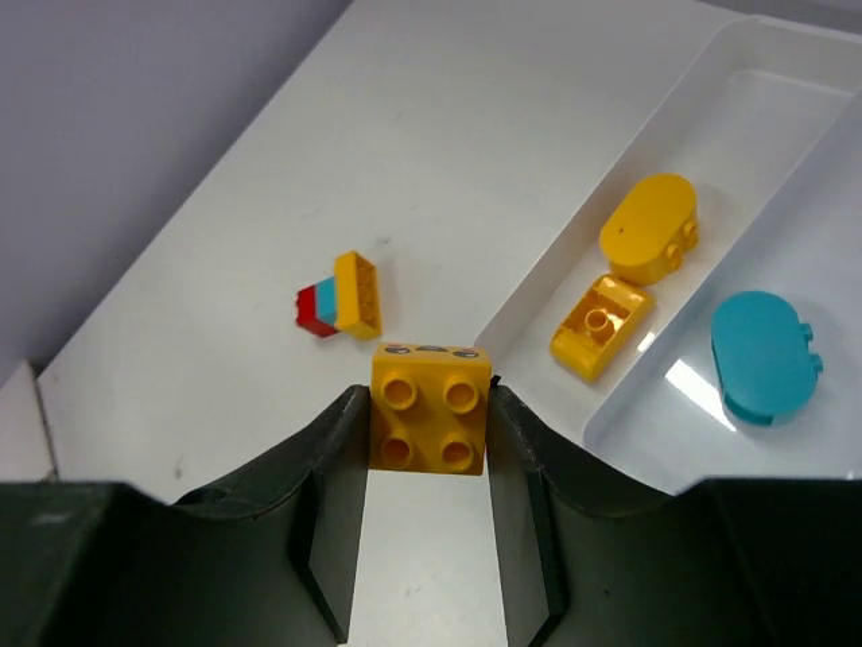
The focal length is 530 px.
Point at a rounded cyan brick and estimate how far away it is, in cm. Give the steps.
Position in the image: (765, 357)
Edge pixels: (754, 291), (779, 417)
Span in the image = sqrt((779 - 754)**2 + (417 - 291)**2) = 128 px
True span ~ 6.3 cm
Distance from the camera = focal length * true span / span in the image = 530 * 6.3 / 128 = 26.1 cm
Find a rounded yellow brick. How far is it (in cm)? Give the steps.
Position in the image: (649, 227)
Edge pixels: (618, 275), (690, 182)
Span in the image = sqrt((690 - 618)**2 + (275 - 182)**2) = 118 px
True span ~ 6.5 cm
Distance from the camera = focal length * true span / span in the image = 530 * 6.5 / 118 = 29.2 cm
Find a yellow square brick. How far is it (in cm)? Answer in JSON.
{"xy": [428, 407], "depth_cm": 13.8}
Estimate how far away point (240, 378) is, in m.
0.470
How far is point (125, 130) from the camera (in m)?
0.570
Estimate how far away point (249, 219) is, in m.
0.545
